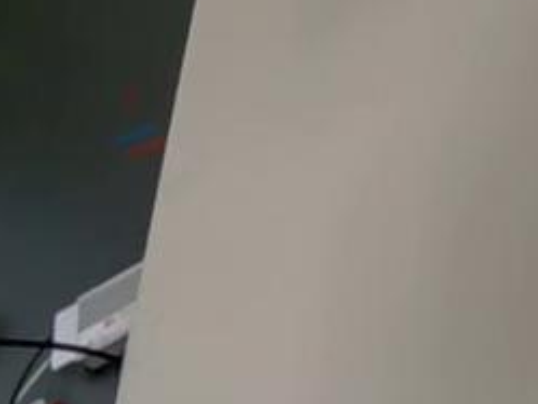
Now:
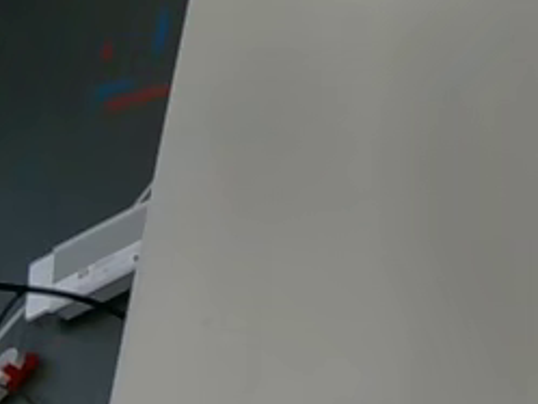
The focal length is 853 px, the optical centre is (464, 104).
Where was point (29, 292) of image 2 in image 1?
[52, 347]
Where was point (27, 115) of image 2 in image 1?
[52, 165]
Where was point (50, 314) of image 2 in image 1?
[76, 364]
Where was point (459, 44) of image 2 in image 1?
[447, 82]
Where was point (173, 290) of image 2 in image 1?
[168, 342]
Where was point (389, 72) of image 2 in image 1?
[379, 113]
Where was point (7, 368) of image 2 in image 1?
out of view
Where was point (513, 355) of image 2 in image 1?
[502, 401]
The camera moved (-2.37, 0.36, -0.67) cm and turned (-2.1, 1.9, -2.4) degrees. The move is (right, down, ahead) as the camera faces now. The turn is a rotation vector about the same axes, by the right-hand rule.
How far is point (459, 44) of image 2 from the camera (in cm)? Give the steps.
In image 1: (447, 82)
Lens distortion: small
Corrected for the turn = (447, 82) rotated by (2.1, -1.9, 2.4) degrees = (420, 49)
Disparity in x = 420 - 459 = -39 px
Pixels from centre = 420 - 464 = -44 px
Depth = (focal length * move right - pixels from centre * move ahead) / disparity = (853 * (-2.37) - (-44) * (-0.67)) / (-39) = (-2021.61 - 29.48) / (-39) = -2051.09 / (-39) = 52.6 cm
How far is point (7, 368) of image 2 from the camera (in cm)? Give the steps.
In image 1: out of view, so can't triangulate
Depth by eye ≈ 154.1 cm
